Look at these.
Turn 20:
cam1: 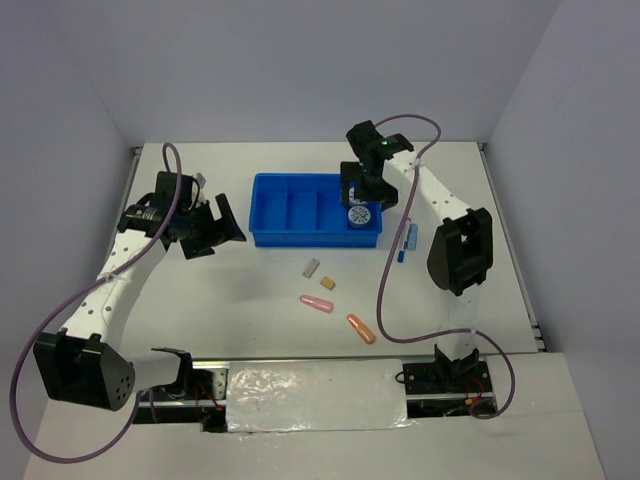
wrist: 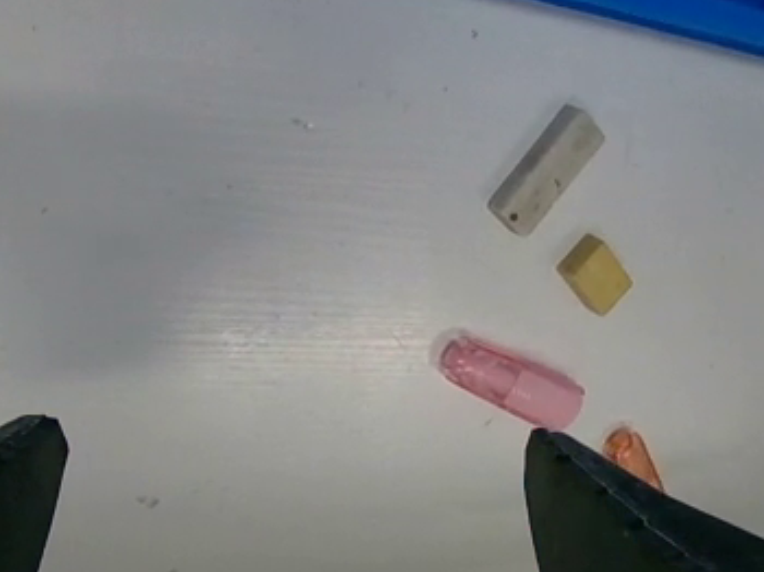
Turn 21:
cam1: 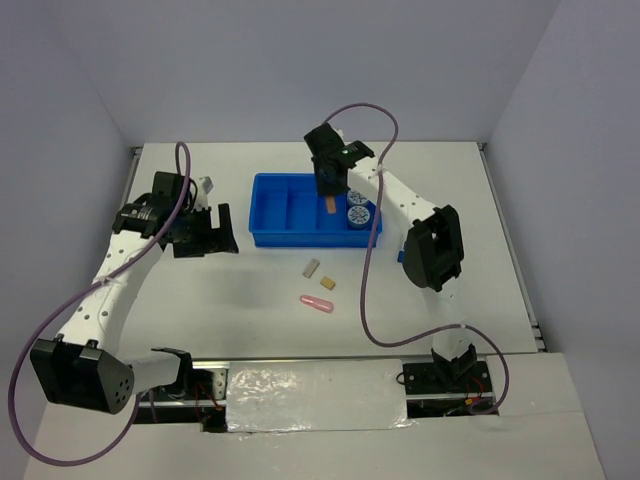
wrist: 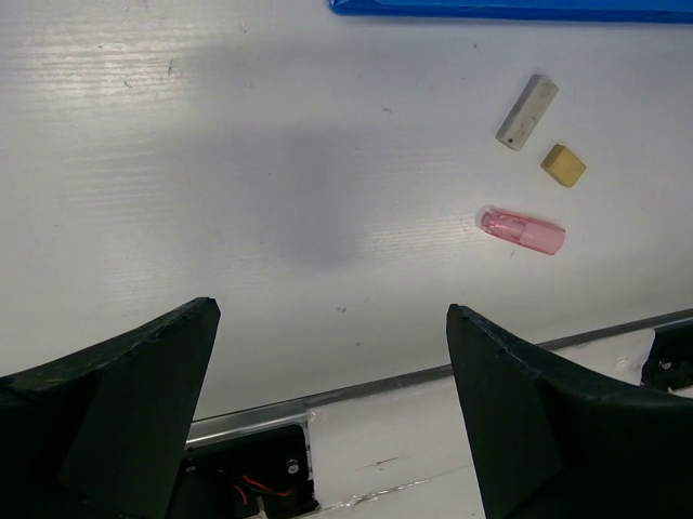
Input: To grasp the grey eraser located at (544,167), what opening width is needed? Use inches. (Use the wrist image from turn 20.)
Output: 0.9 inches
